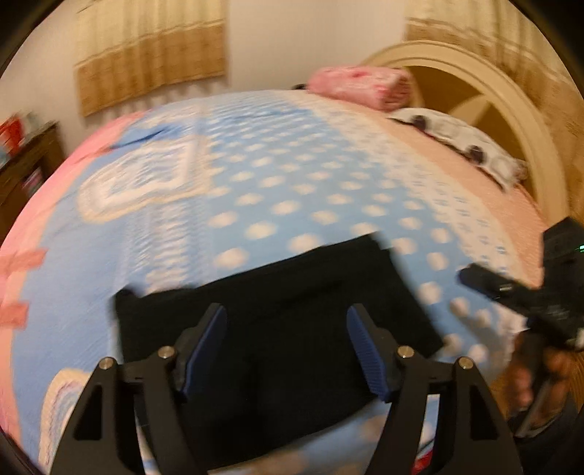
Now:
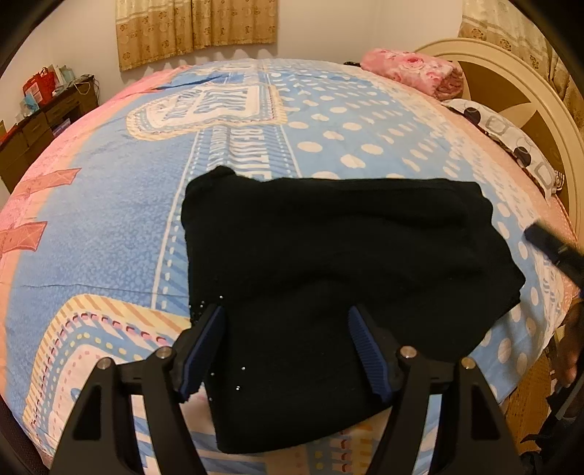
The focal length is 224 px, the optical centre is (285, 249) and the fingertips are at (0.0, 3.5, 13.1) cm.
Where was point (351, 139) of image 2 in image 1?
[267, 199]
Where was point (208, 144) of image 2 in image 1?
[138, 230]
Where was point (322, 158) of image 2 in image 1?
[233, 232]
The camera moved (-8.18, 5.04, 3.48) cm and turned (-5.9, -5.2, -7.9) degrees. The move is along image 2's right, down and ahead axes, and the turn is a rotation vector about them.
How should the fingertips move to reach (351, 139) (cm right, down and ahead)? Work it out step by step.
Match in image 1: (267, 199)
Lens distortion: too large to triangulate
Estimated depth ≈ 28.4 cm
Right of the camera ≈ 9.6 cm
Down from the camera ≈ -15.9 cm
From the fingertips = (right, down, depth) - fingertips = (9.6, -15.9, 28.4) - (0.0, 3.5, 13.1) = (9.6, -19.4, 15.3) cm
Between the fingers? no
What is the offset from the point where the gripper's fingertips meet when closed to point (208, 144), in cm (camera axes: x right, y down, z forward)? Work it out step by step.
Match in image 1: (138, 230)
Lens distortion: too large to triangulate
Estimated depth ≈ 25.5 cm
Right of the camera ≈ -10.0 cm
Down from the camera ≈ -13.7 cm
From the fingertips = (right, down, depth) - fingertips = (-10.0, -13.7, 25.5) - (0.0, 3.5, 13.1) = (-10.0, -17.2, 12.4) cm
Between the fingers? no
